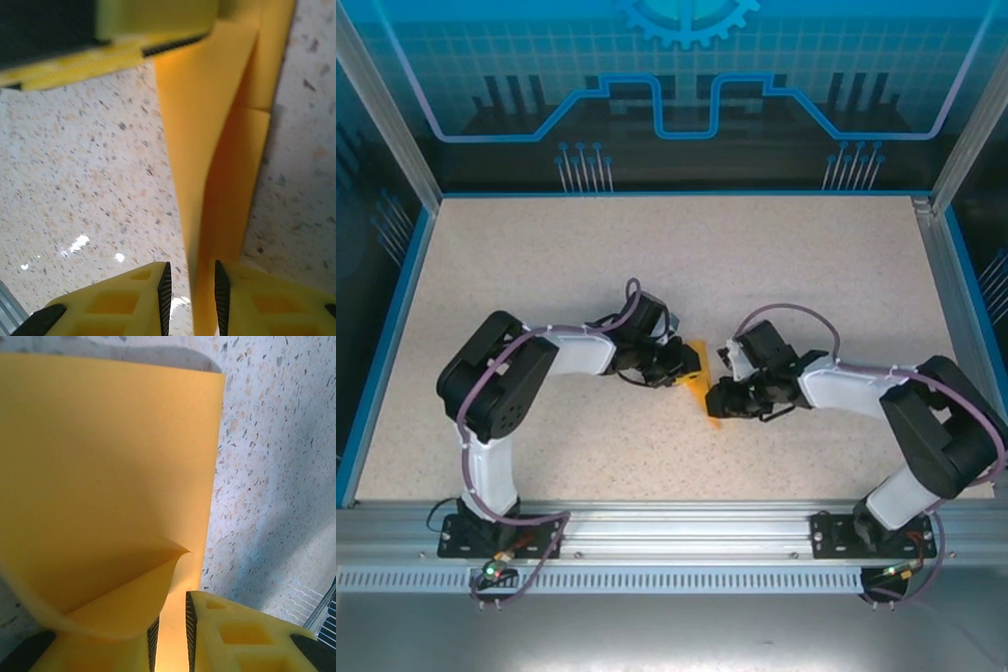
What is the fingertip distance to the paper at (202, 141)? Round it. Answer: Around 0.05 meters, I'd say.
